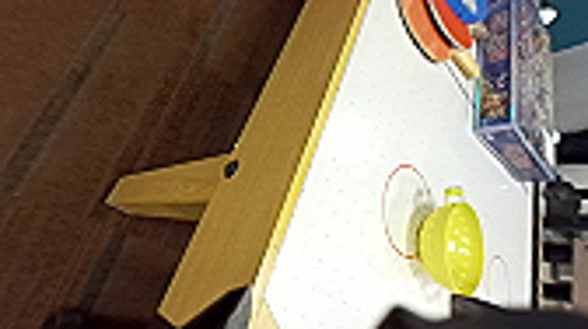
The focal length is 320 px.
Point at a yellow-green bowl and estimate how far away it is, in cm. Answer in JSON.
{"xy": [442, 246], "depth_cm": 37.4}
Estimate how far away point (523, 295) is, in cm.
70.3
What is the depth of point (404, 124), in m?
0.463
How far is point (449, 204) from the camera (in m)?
0.409
